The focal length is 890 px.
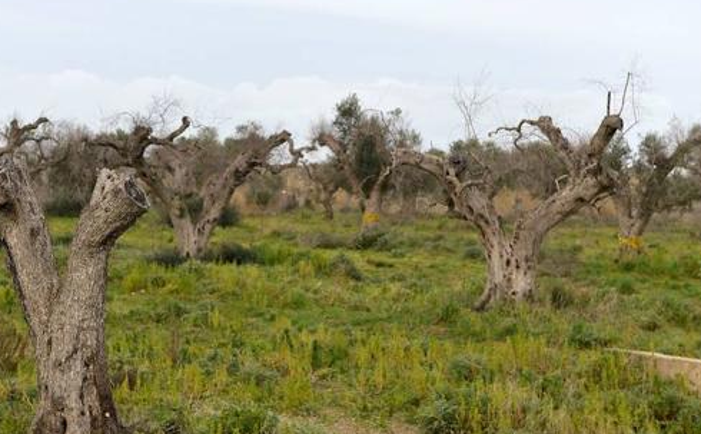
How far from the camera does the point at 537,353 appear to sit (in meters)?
11.1

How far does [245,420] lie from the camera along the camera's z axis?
766cm

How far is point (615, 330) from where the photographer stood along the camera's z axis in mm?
13163

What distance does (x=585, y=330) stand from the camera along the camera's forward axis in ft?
40.8

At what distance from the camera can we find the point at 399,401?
30.5 ft

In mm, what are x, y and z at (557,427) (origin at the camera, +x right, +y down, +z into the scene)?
(1895, 1927, 8049)

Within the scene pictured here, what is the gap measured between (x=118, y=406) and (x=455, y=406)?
3.33 m

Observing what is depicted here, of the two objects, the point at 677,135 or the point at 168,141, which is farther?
the point at 677,135

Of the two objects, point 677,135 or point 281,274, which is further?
point 677,135

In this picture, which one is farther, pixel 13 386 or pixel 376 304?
pixel 376 304

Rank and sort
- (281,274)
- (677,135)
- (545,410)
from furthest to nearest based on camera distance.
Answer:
(677,135)
(281,274)
(545,410)

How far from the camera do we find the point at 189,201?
3060 centimetres

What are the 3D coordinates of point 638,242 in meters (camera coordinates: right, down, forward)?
(8.32, 0.74, 25.40)

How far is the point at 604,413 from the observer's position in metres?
8.61

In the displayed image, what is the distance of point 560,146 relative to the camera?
16453 millimetres

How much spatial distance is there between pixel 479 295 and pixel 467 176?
229cm

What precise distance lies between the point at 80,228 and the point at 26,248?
538 mm

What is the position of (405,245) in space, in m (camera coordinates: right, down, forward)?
(1.75, 0.91, 28.02)

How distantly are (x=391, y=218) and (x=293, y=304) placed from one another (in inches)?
962

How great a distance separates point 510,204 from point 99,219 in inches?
1723

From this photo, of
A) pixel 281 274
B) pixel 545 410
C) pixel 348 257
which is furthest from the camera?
pixel 348 257

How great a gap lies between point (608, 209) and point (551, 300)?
3543cm

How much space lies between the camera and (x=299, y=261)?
68.4 ft
